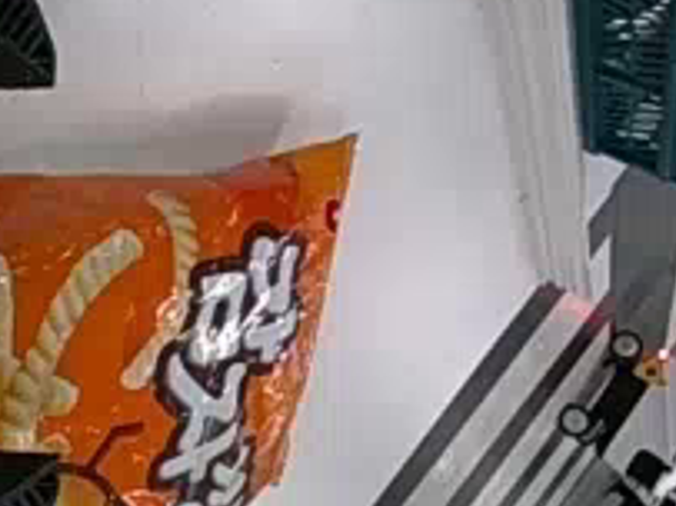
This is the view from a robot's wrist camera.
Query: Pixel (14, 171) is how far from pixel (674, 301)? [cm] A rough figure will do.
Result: 570 centimeters
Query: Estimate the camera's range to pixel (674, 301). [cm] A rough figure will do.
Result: 531 centimeters
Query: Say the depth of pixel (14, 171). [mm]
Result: 237 millimeters
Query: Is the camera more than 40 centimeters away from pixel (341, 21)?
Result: no
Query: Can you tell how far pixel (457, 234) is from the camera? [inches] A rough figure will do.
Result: 19 inches
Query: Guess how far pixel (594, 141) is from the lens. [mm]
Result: 552 millimeters
